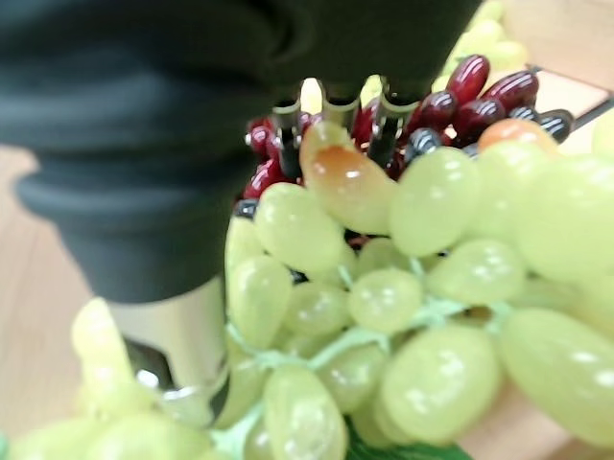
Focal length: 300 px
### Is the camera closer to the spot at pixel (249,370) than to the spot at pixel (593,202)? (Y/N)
N

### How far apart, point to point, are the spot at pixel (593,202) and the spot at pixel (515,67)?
9.7 inches

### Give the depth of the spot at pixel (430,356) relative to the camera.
4.0 inches

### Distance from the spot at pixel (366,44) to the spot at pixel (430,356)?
3.6 inches

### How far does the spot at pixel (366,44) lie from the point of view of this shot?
2.5 inches

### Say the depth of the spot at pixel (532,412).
5.5 inches

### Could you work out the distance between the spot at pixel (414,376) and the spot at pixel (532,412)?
3.5 inches

